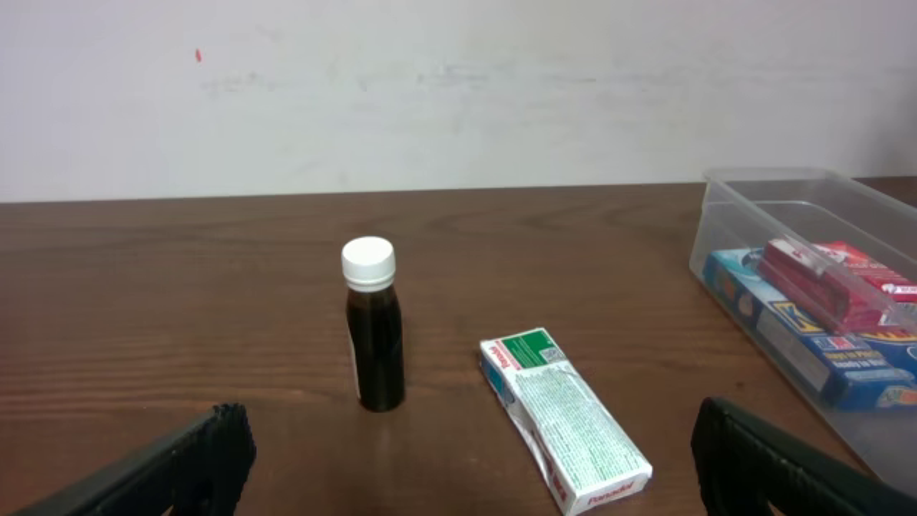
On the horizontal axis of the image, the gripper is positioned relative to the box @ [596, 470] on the left.
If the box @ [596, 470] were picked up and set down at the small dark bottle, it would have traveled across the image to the left.
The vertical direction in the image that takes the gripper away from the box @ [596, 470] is up.
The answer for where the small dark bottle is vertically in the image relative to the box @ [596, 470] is up.
